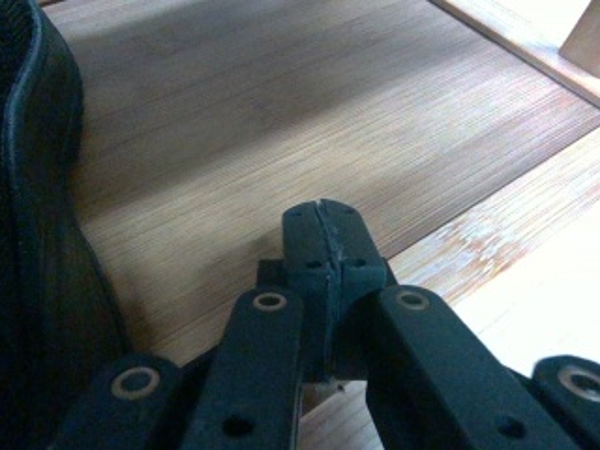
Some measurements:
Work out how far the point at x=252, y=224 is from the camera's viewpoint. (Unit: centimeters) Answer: approx. 12.5 cm
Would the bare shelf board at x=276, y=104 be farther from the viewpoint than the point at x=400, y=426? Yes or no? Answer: yes
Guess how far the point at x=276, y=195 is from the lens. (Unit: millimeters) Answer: approx. 131 mm
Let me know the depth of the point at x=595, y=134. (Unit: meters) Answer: approx. 0.148 m
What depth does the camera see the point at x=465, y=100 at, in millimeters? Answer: approx. 159 mm
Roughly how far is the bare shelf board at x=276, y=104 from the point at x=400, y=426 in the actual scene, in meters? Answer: approx. 0.120 m
